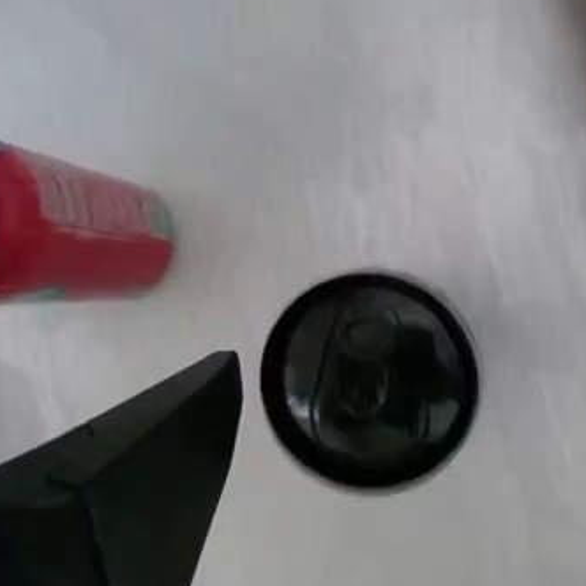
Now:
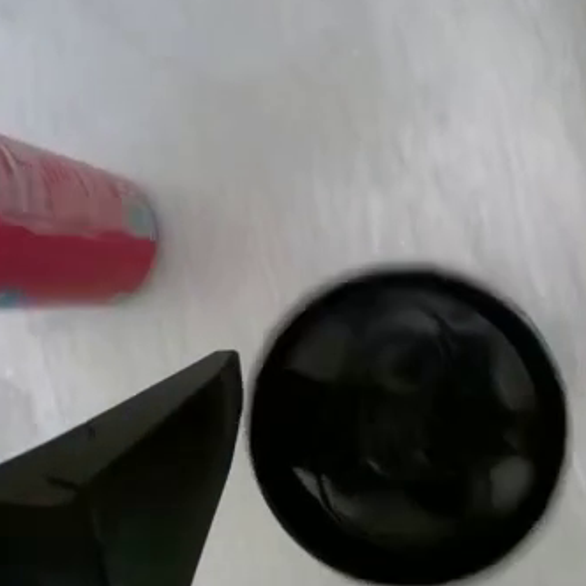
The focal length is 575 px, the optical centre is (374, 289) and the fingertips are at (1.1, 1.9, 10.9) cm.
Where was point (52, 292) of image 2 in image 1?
[89, 286]
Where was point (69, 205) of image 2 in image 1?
[103, 214]
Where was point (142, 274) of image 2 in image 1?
[161, 270]
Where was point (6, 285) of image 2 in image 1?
[57, 281]
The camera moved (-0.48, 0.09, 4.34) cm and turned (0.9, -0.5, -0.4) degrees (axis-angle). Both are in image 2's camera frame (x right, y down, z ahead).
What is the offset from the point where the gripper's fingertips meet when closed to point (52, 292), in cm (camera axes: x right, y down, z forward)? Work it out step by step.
In image 1: (89, 286)
Lens distortion: small
Corrected for the turn = (89, 286) rotated by (-0.9, 0.5, 0.4) degrees = (95, 293)
Shift in x = 95 − 52 = 43 px
Pixels from centre = 95 − 374 = -279 px
Depth = (focal length × move right − pixels from centre × move ahead) / shift = (575 × (-0.48) − (-279) × 4.34) / 43 = (-276 − (-1210.86)) / 43 = 934.86 / 43 = 21.7 cm
Right of the camera = (x − centre x) × depth / focal length = (52 − 374) × 21.7 / 575 = -12.2 cm
Down from the camera = (y − centre y) × depth / focal length = (292 − 289) × 21.7 / 575 = 0.1 cm
From the fingertips = (right, down, depth) − fingertips = (-12.2, 0.1, 21.7) − (1.1, 1.9, 10.9) = (-13.3, -1.8, 10.8) cm
If I closed now, would that point be between the fingertips? no
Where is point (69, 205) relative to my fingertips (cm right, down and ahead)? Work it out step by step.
In image 1: (103, 214)
Lens distortion: small
Corrected for the turn = (103, 214) rotated by (-0.9, 0.5, 0.4) degrees = (110, 222)
Shift in x = 110 − 69 = 41 px
Pixels from centre = 110 − 374 = -264 px
Depth = (focal length × move right − pixels from centre × move ahead) / shift = (575 × (-0.48) − (-264) × 4.34) / 41 = (-276 − (-1145.76)) / 41 = 869.76 / 41 = 21.2 cm
Right of the camera = (x − centre x) × depth / focal length = (69 − 374) × 21.2 / 575 = -11.2 cm
Down from the camera = (y − centre y) × depth / focal length = (205 − 289) × 21.2 / 575 = -3.1 cm
From the fingertips = (right, down, depth) − fingertips = (-11.2, -3.1, 21.2) − (1.1, 1.9, 10.9) = (-12.3, -5.0, 10.3) cm
If I closed now, would that point be between the fingertips? no
